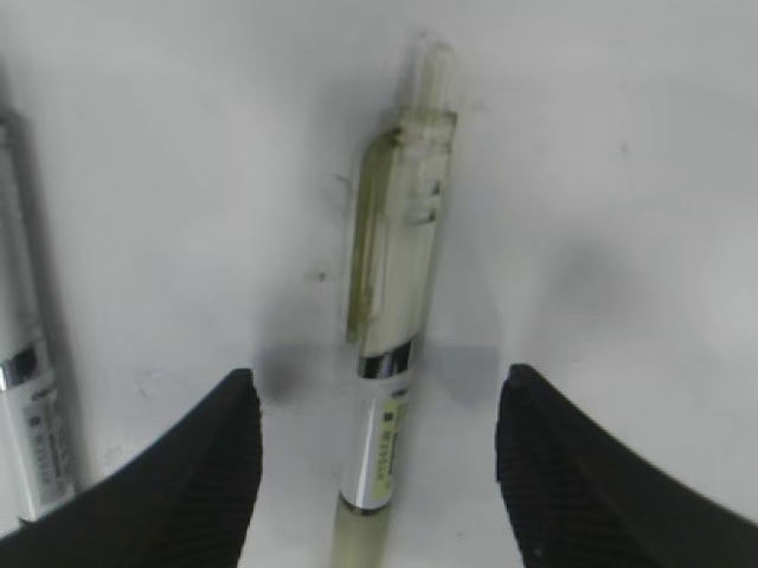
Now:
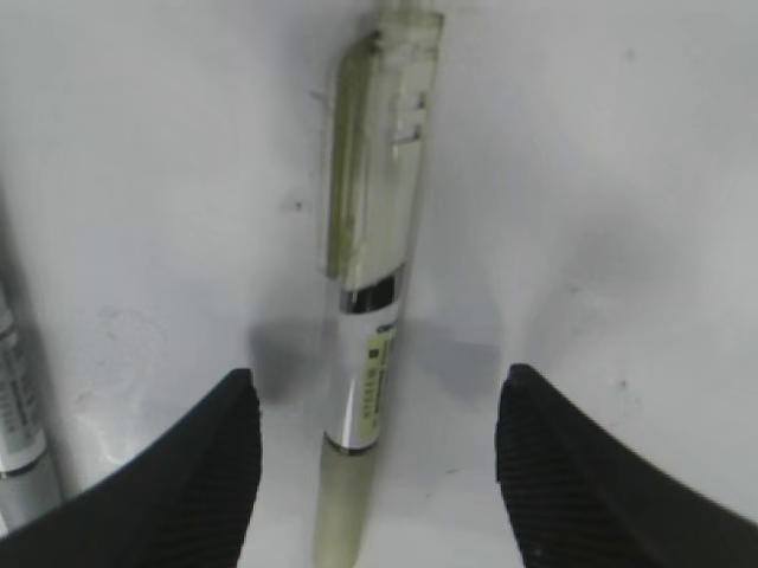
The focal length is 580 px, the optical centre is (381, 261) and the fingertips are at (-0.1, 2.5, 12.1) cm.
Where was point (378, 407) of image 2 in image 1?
[392, 469]
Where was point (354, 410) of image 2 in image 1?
[369, 471]
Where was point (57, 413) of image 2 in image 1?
[87, 467]
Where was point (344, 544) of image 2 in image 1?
out of view
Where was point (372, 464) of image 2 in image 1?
[385, 524]
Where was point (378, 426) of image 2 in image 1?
[392, 485]
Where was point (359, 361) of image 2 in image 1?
[374, 424]
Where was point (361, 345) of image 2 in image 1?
[376, 409]
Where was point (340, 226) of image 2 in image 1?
[360, 296]
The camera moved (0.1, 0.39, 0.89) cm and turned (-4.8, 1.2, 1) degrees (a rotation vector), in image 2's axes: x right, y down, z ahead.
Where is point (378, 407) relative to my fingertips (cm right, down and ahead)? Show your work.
Match in image 1: (392, 469)
Lens distortion: small
Without the rotation = (392, 469) rotated by (4.8, -1.2, -1) degrees = (383, 415)
Shift in y = 415 - 407 = 8 px, too small to triangulate
Depth ≈ 11.9 cm
Right of the camera = (x - centre x) · depth / focal length = (378 - 381) · 11.9 / 580 = -0.1 cm
Down from the camera = (y - centre y) · depth / focal length = (407 - 261) · 11.9 / 580 = 3.0 cm
From the fingertips = (right, down, depth) - fingertips = (-0.1, 3.0, 11.9) - (-0.1, 2.5, 12.1) = (0.0, 0.5, -0.2) cm
Is that point where the fingertips would close? yes
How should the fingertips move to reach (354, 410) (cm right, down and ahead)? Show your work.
Match in image 1: (369, 471)
Lens distortion: small
Without the rotation = (369, 471) rotated by (4.8, -1.2, -1) degrees = (360, 418)
Shift in y = 418 - 410 = 8 px, too small to triangulate
Depth ≈ 11.7 cm
Right of the camera = (x - centre x) · depth / focal length = (354 - 381) · 11.7 / 580 = -0.5 cm
Down from the camera = (y - centre y) · depth / focal length = (410 - 261) · 11.7 / 580 = 3.0 cm
From the fingertips = (right, down, depth) - fingertips = (-0.5, 3.0, 11.7) - (-0.1, 2.5, 12.1) = (-0.4, 0.5, -0.4) cm
Is that point where the fingertips would close? yes
